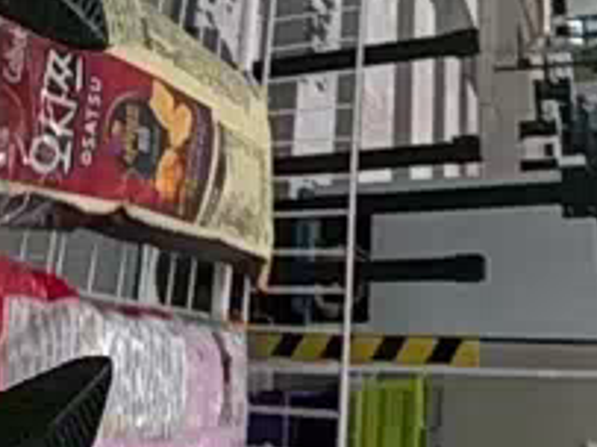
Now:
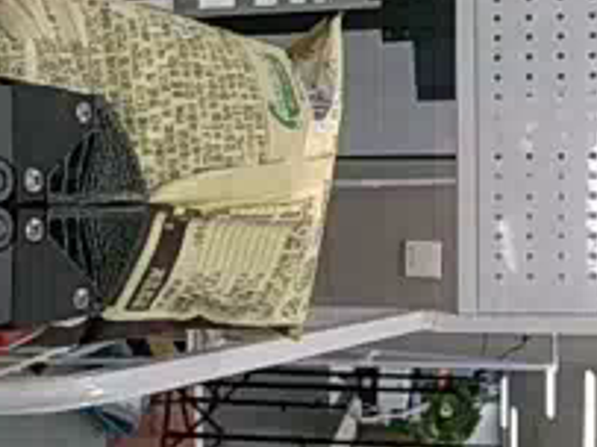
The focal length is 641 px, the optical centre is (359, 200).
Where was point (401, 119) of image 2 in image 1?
[580, 300]
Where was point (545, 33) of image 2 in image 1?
out of view
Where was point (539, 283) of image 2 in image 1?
out of view
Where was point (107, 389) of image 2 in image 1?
out of view
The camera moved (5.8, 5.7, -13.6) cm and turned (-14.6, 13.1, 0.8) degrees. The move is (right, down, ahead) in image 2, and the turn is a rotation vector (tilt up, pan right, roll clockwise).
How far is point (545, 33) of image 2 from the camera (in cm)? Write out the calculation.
Same point in image 1: out of view, so can't triangulate
Estimated depth: about 51.6 cm
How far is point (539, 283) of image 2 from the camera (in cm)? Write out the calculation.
Same point in image 1: out of view, so can't triangulate
Estimated depth: about 51.7 cm
